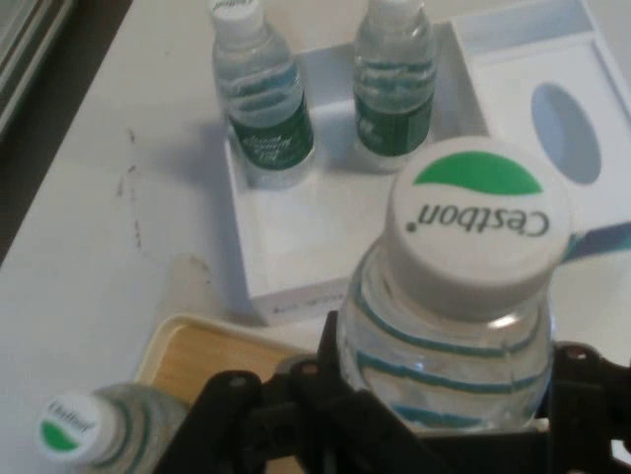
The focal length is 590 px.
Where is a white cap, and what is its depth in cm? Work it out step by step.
Pixel: (77, 424)
Endpoints: (37, 421), (115, 435)
Size in pixels = √((115 - 37)² + (435 - 421)²) = 79 px
Actual size ≈ 3.5 cm
Distance = focal length · actual size / size in pixels = 590 · 3.5 / 79 = 26.1 cm
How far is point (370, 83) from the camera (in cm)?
40.7
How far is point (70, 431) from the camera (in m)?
0.268
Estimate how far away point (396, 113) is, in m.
0.425
